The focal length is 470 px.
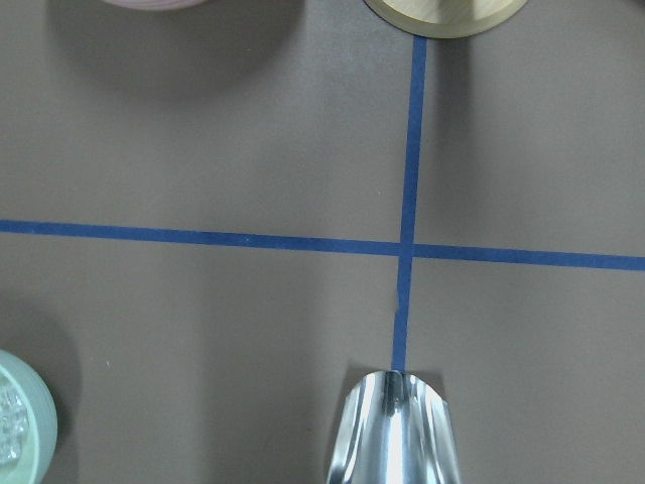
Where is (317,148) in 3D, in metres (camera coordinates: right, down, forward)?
(-0.004, -0.069, 0.351)

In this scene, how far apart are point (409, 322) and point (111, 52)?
0.309m

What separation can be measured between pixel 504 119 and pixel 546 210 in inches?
2.88

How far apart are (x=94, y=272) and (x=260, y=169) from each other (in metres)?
0.152

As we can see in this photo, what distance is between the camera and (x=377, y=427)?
0.327 m

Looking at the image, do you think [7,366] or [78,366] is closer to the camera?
[7,366]

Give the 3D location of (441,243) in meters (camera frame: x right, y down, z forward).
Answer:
(0.087, 0.002, 0.344)

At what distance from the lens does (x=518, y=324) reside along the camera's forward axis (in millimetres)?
340

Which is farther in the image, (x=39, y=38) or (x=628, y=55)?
(x=39, y=38)

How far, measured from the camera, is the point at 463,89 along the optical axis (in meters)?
0.344

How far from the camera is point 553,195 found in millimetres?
339

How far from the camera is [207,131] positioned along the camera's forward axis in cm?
35.7

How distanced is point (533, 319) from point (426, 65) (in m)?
0.203

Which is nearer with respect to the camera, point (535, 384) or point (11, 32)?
point (535, 384)

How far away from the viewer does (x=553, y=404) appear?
1.107 ft

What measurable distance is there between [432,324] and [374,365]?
0.174 feet

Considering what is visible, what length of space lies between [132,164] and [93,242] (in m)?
0.068

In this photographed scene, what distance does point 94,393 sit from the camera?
361 mm

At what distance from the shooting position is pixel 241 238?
13.94 inches

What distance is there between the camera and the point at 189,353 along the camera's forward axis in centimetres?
35.6

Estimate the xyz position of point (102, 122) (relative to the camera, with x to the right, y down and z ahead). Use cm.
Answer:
(-17.2, -9.2, 36.3)
